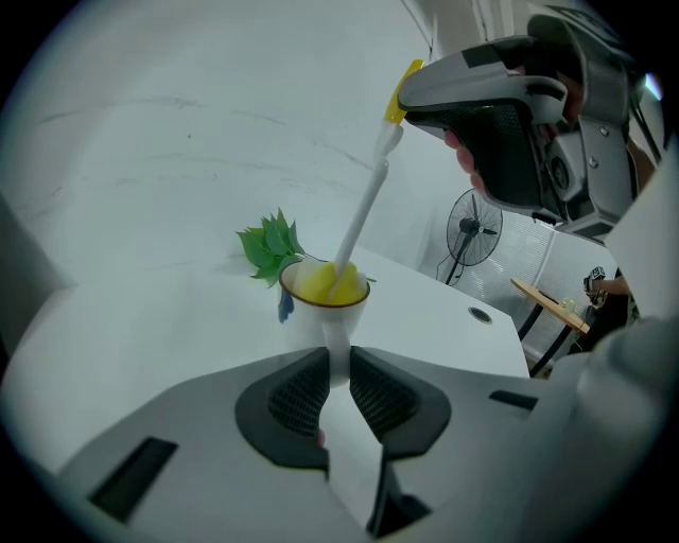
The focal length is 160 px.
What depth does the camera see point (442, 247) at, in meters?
1.76 m
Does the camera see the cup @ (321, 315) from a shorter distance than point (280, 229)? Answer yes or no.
yes
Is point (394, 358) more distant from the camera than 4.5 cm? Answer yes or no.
yes
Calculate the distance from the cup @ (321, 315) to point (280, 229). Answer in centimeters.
26 cm
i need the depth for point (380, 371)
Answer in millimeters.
73 mm
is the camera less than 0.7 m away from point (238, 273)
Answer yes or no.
yes
